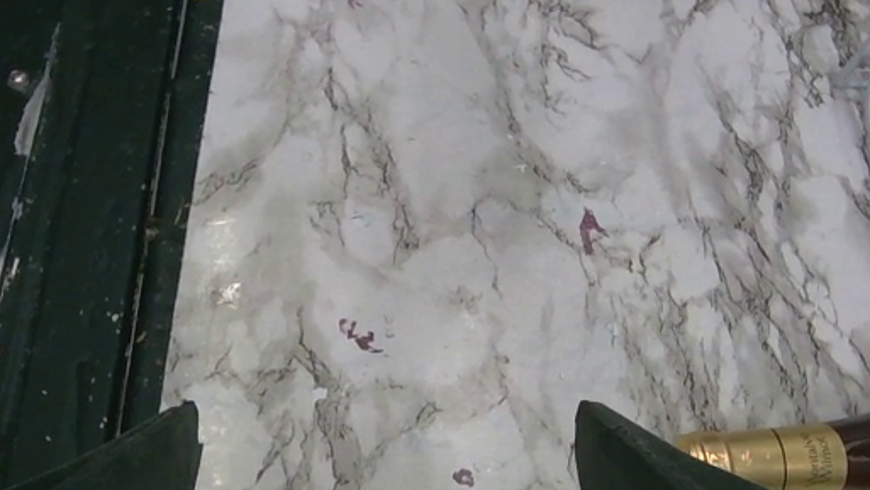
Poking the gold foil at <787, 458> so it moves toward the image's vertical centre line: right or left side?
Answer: Right
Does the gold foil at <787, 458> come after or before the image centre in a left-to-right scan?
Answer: After
